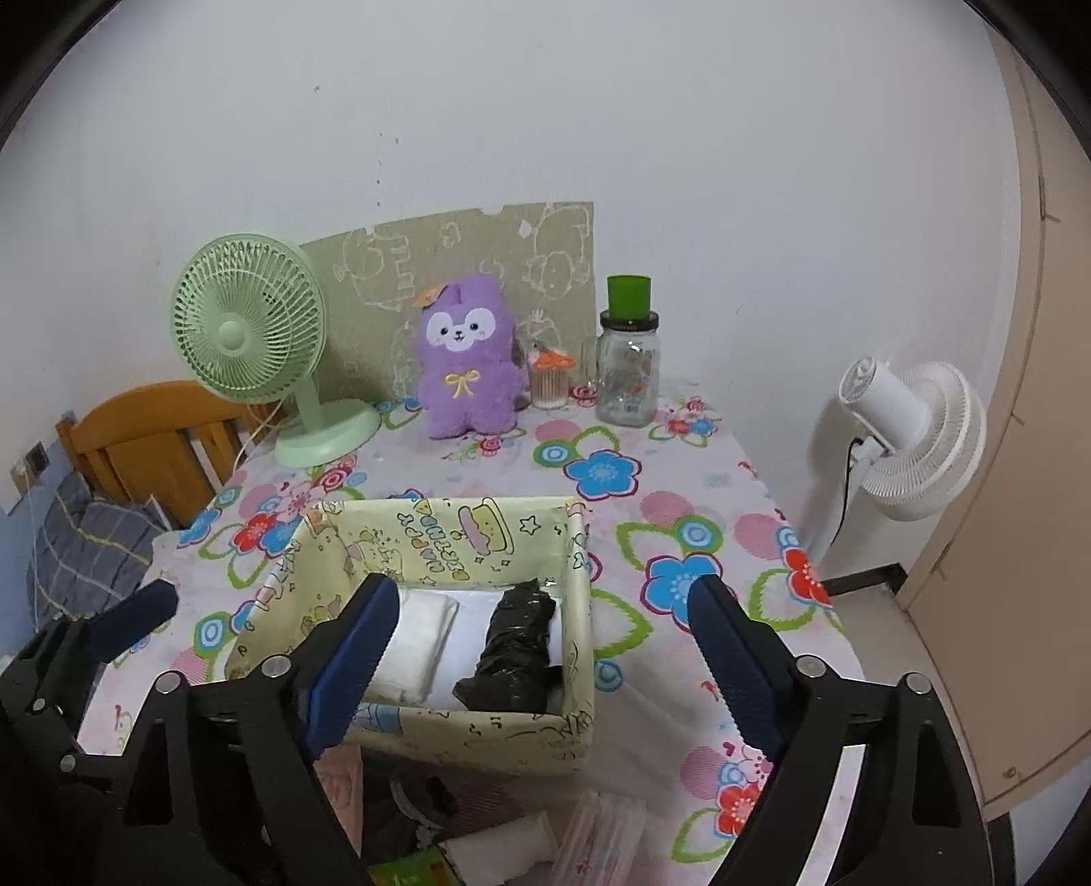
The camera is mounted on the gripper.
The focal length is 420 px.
**Give me the depth of the green fan at (x=247, y=312).**
Approx. 34.7 centimetres

**Could you work out the distance between the green fan at (x=247, y=312) and the yellow-green cartoon-print box at (x=426, y=542)?**
Approx. 32.7 centimetres

**Does a 6 centimetres opening suffice to grasp the purple plush toy at (x=471, y=382) across its width?**
No

**Which one is more distant from the lens: the purple plush toy at (x=471, y=382) or the yellow-green cartoon-print box at (x=426, y=542)?**
The purple plush toy

**Estimate how far from the lens the white fan at (x=899, y=410) is.**
Approx. 46.2 centimetres

